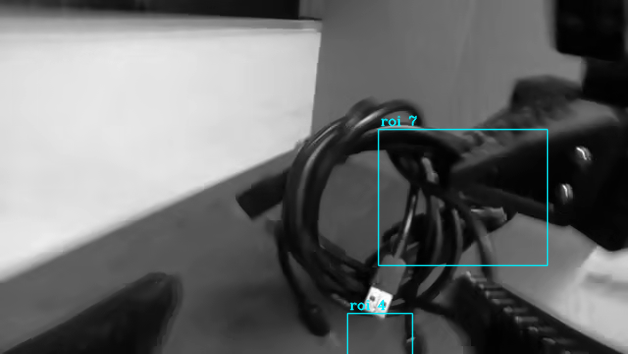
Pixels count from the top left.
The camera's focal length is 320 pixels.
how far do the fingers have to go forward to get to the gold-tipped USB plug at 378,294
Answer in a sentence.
The approach-axis offset between the TCP and the gold-tipped USB plug at 378,294 is 42 mm.
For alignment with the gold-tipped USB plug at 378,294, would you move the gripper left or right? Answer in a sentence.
The gold-tipped USB plug at 378,294 is positioned to the gripper's right.
